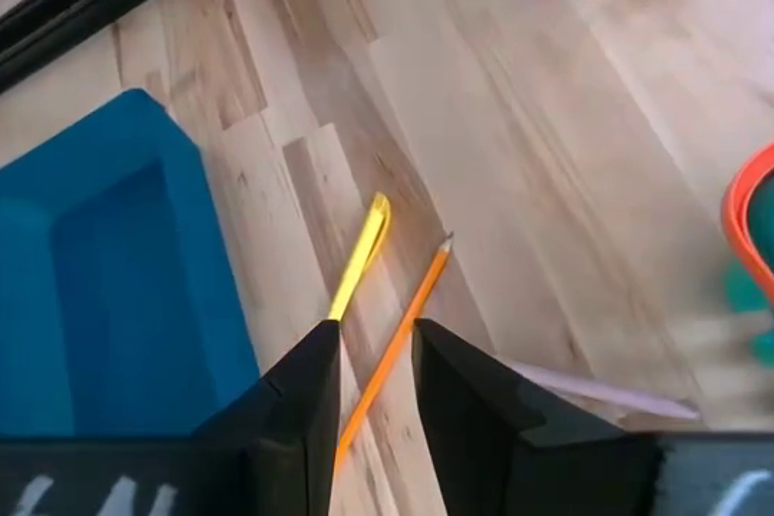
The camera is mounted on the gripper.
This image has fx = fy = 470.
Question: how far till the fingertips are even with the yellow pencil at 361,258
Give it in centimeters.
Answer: 19.8cm

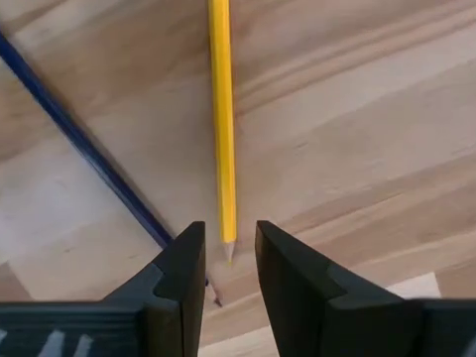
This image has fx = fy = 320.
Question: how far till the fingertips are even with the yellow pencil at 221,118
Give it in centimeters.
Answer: 3.9cm

